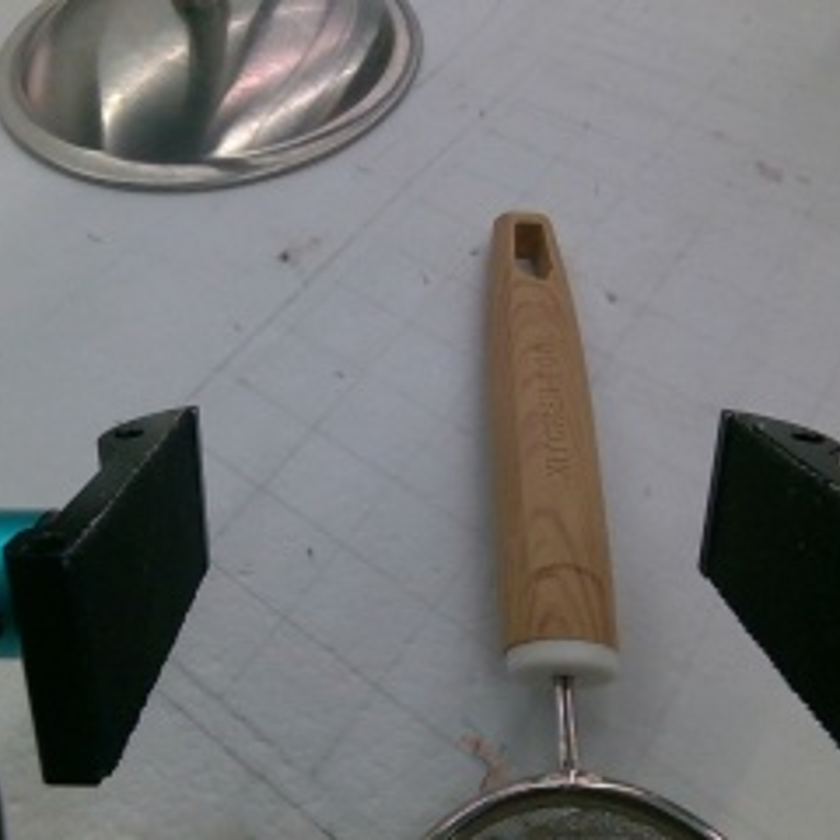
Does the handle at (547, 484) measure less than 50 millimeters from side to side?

Yes.

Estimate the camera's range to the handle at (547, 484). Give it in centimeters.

Approximately 14.9 centimeters.

